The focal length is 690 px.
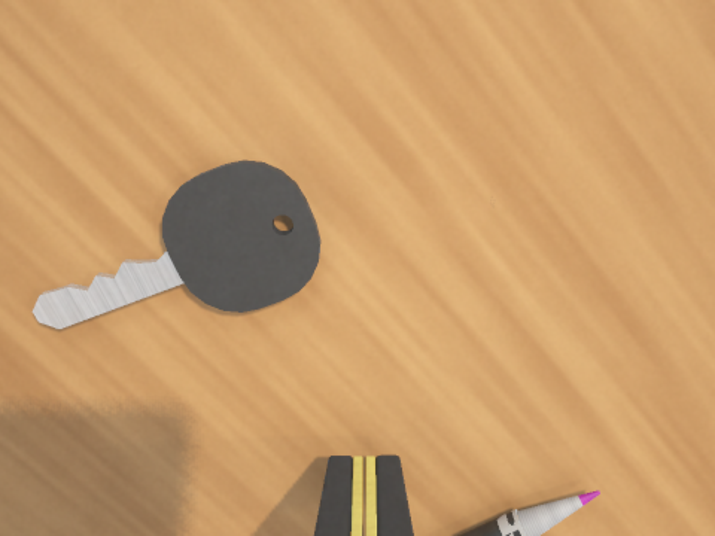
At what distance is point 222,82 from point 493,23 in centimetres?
4.9

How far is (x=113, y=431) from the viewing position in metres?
0.148

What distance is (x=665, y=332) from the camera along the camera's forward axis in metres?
0.139

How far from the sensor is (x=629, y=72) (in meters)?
0.122

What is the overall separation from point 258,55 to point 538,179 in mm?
56

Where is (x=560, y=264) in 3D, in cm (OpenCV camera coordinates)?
(4.0, -0.1, 13.4)

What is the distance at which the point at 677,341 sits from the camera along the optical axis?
0.457ft

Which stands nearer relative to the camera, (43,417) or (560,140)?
(560,140)

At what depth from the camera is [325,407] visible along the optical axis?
145 millimetres

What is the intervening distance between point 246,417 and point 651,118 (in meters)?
0.100

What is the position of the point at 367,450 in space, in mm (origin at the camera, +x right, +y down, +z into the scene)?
(2, 39, 149)

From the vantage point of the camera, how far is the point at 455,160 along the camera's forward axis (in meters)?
0.127

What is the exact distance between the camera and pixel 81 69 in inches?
4.84

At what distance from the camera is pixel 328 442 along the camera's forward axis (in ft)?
0.486

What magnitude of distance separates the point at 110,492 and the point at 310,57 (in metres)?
0.102
